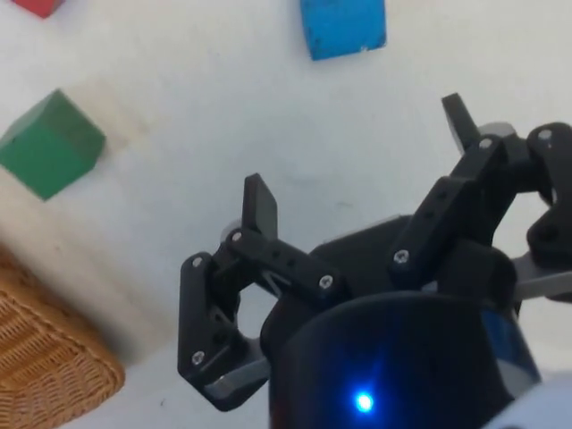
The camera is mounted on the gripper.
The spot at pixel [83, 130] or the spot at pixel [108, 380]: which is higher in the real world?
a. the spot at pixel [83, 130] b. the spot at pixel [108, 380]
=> b
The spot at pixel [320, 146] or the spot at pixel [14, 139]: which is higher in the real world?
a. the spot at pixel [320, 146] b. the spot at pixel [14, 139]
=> b
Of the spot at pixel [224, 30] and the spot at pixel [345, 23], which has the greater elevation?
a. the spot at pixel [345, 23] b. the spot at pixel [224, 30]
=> a
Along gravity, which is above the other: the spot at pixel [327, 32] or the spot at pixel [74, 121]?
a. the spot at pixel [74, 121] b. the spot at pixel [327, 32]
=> b
